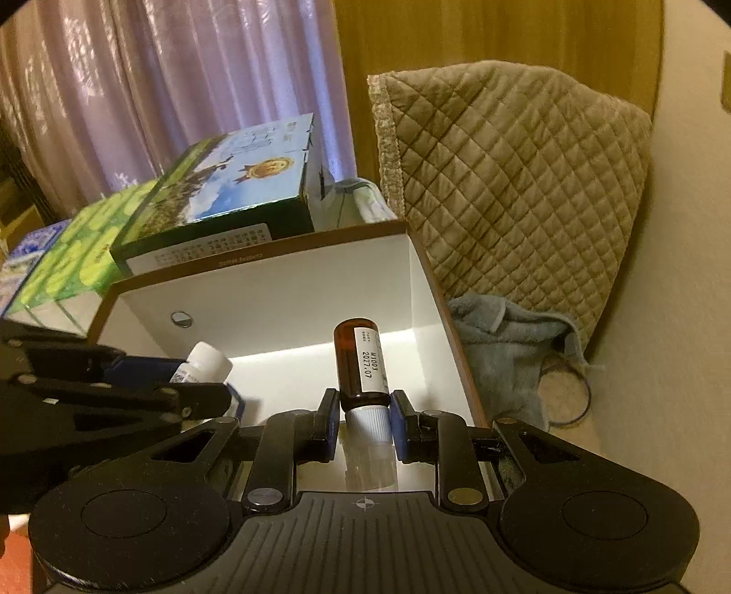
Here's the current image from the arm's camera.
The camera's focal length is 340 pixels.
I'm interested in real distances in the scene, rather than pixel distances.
How far off is pixel (459, 155) from pixel (304, 202)? 234 millimeters.
Where along the depth axis is pixel (459, 155), counting from the camera? 378 millimeters.
I want to know how far pixel (335, 144) is from the camera. 1226 millimeters.
At what distance from the camera does pixel (415, 264) appear? 224 millimeters.
Which of the two, pixel (387, 416) or pixel (88, 179), is further from the camera? Pixel (88, 179).
